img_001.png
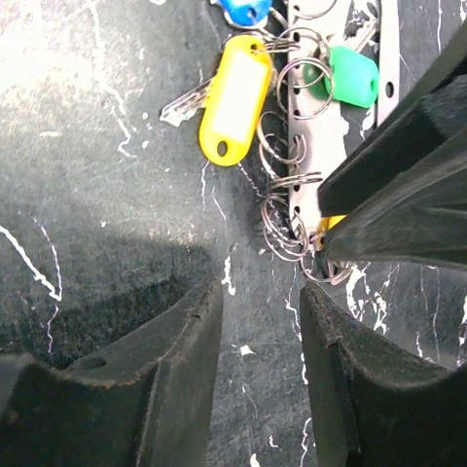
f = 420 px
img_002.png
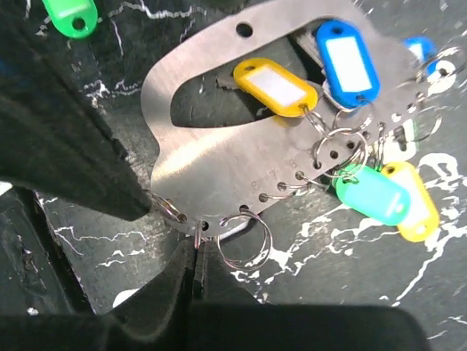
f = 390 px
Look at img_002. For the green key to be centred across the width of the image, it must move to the left.
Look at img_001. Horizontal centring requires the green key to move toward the left.
